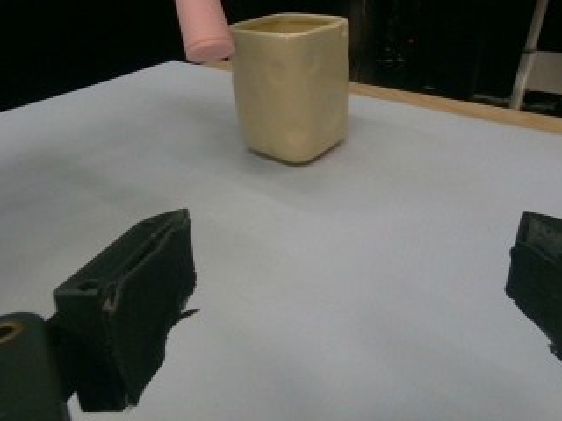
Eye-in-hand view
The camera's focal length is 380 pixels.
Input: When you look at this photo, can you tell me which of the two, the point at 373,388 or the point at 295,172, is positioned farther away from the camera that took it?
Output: the point at 295,172
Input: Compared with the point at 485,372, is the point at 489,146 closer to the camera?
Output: nope
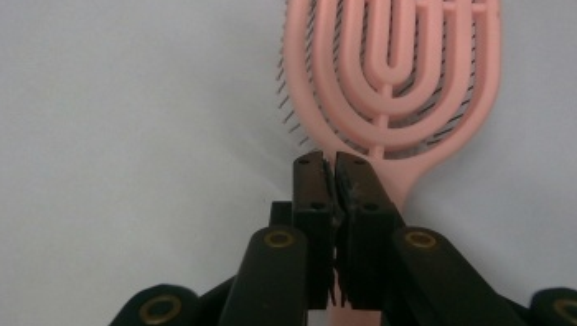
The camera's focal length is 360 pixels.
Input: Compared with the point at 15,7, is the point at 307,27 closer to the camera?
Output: yep
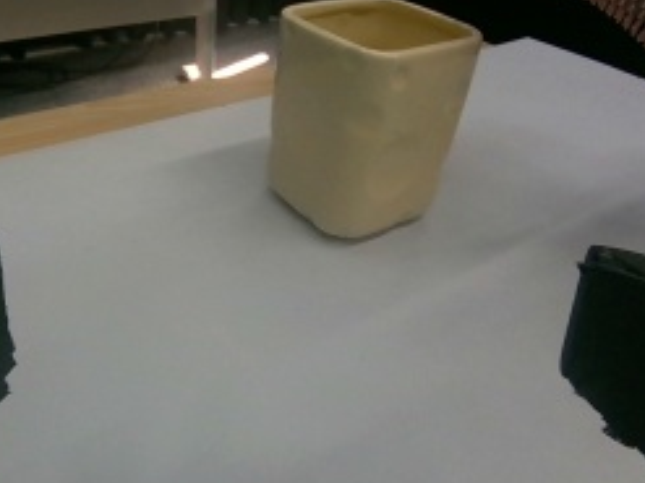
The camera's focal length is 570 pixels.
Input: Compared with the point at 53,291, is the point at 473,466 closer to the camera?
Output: yep
